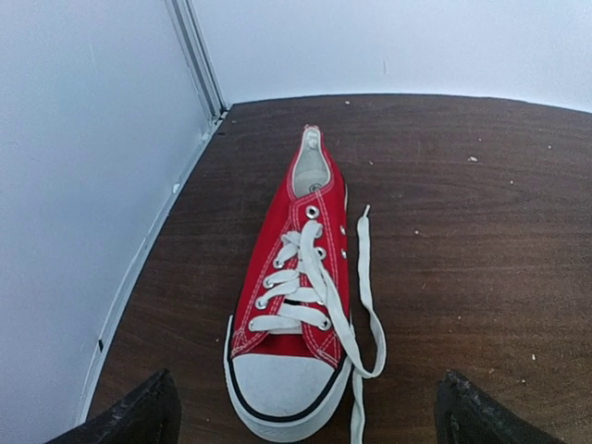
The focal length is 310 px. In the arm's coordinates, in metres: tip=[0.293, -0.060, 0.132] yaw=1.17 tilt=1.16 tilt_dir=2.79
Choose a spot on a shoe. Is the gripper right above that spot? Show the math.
Shoe: pixel (290, 347)
Going straight down, the gripper lands at: (327, 424)
Gap right in the picture ≈ -0.021 m
Gap up in the picture ≈ 0.047 m
Picture right, in the arm's axes = (cos(yaw), sin(yaw)) = (cos(1.17), sin(1.17)) = (0.390, 0.921)
Picture up, in the arm's axes = (-sin(yaw), cos(yaw)) = (-0.921, 0.390)
Move = gap right × picture right + gap up × picture up = -0.021 × (0.390, 0.921) + 0.047 × (-0.921, 0.390) = (-0.051, -0.001) m
New position = tip + move = (0.293, -0.060) + (-0.051, -0.001) = (0.242, -0.061) m
Distance to move = √((-0.051)² + (-0.001)²) = 0.051 m
Lined up (within 0.02 m)? 0.051 ≥ 0.02, so no
